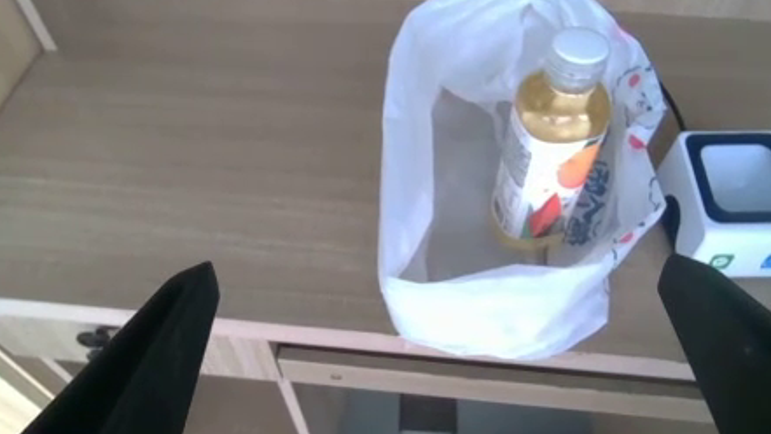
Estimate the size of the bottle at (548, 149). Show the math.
True size ≈ 17.3 cm
Endpoints: (516, 247), (588, 30)
Apparent size = √((588 − 516)² + (247 − 30)²) = 229 px
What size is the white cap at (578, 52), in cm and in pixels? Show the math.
True size ≈ 4.0 cm
Endpoints: (566, 90), (586, 29)
Apparent size = √((586 − 566)² + (90 − 29)²) = 64 px
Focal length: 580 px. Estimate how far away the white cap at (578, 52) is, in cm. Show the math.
Depth = focal length × true size / apparent size = 580 × 4.0 / 64 = 36.2 cm
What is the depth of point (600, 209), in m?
0.478
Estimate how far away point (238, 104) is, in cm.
58.0
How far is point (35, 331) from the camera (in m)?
0.518
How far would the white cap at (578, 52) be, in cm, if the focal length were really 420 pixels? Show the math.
Depth = focal length × true size / apparent size = 420 × 4.0 / 64 = 26.2 cm
